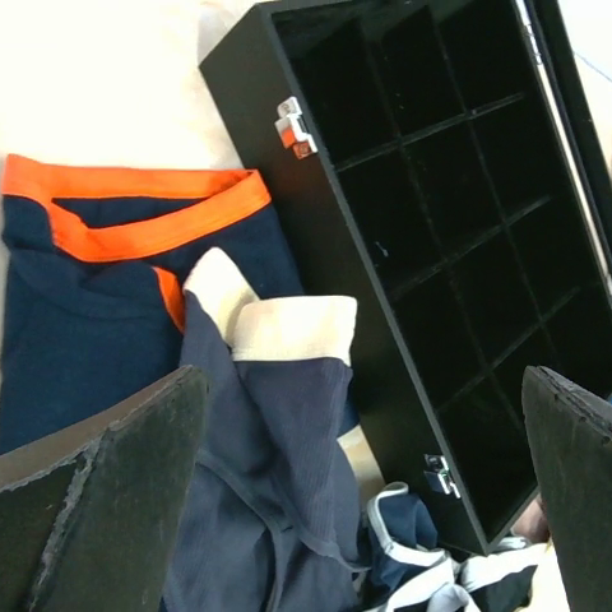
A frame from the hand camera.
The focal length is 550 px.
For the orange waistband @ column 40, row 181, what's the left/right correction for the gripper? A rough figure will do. left 15cm
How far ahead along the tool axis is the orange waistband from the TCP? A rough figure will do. 13cm
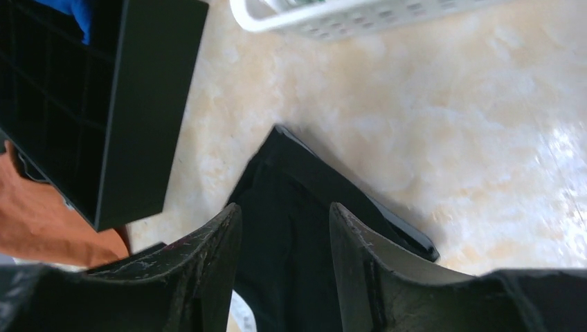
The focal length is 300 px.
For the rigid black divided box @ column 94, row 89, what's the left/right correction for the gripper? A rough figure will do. left 20cm
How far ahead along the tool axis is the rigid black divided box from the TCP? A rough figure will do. 18cm
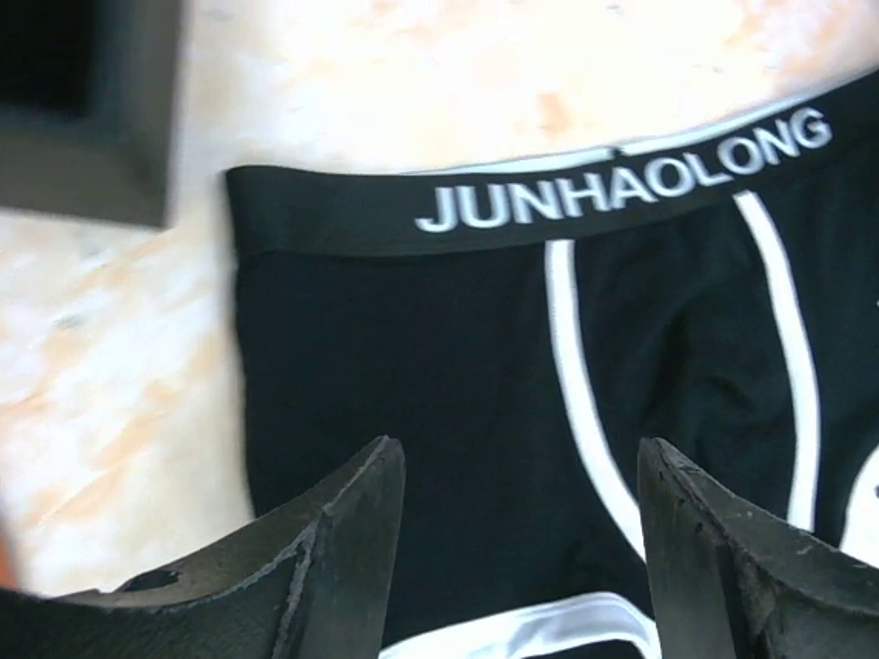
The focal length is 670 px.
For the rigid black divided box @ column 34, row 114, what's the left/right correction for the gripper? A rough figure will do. left 11cm
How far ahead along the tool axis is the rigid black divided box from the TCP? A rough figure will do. 5cm
